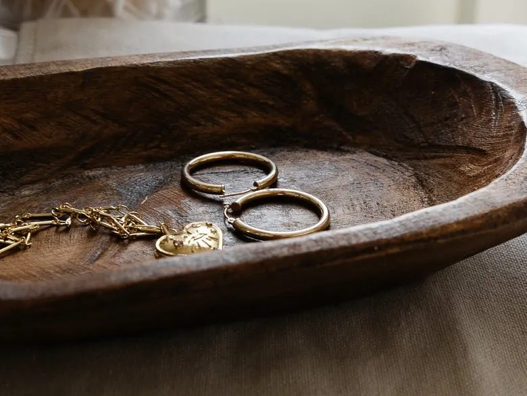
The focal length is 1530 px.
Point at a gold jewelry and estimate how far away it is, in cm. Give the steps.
Location: (280, 195)
Opposite edges: (225, 214), (330, 212)
Apparent size = sqrt((330 - 225)^2 + (214 - 212)^2) = 105 px
True size ≈ 3.0 cm
Depth = focal length * true size / apparent size = 1530 * 3.0 / 105 = 43.7 cm
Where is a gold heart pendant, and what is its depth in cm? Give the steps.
Location: (191, 240)
Opposite edges: (155, 247), (222, 233)
Apparent size = sqrt((222 - 155)^2 + (247 - 233)^2) = 68 px
True size ≈ 1.9 cm
Depth = focal length * true size / apparent size = 1530 * 1.9 / 68 = 42.8 cm
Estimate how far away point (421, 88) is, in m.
0.477
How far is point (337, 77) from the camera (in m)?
0.483
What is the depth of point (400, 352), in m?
0.392
